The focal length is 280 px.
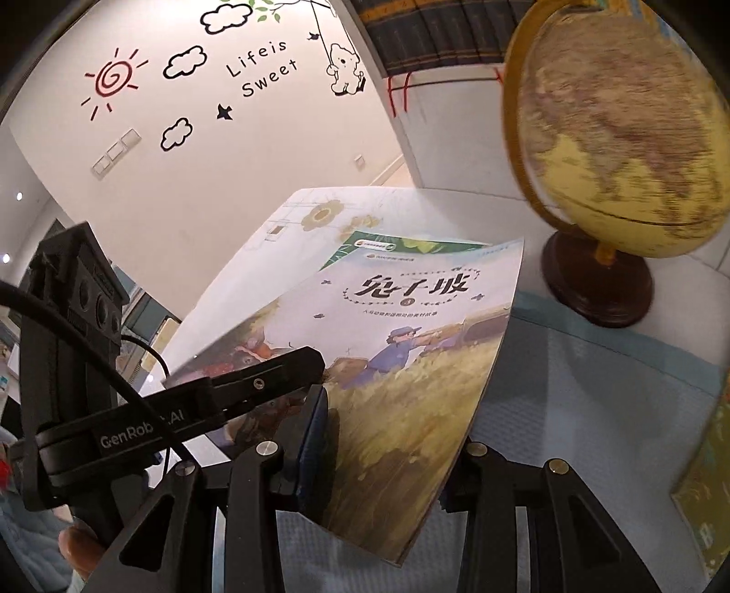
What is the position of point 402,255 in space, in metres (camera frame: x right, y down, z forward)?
(0.027, -0.053, 0.217)

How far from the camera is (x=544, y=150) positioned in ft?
0.37

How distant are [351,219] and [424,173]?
13.6 cm

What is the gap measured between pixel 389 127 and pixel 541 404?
2216 millimetres

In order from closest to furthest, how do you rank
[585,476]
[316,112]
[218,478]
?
[218,478] < [585,476] < [316,112]

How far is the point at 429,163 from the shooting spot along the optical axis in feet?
1.17

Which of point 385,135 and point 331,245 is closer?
point 331,245

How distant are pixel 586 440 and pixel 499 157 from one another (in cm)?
32.3

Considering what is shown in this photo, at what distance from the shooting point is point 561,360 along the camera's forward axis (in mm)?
188

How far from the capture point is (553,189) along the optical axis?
0.13m

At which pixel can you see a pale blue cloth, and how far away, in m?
(593,411), 0.155 m

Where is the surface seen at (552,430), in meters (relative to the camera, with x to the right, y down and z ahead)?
(0.136, 0.079, 0.164)

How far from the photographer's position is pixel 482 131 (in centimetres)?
26.2

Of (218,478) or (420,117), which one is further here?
(420,117)

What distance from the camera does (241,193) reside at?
1190 millimetres

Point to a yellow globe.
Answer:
[629,137]

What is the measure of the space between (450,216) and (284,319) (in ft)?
0.86

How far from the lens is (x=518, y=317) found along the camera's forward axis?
224mm

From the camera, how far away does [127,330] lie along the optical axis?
1.02 meters
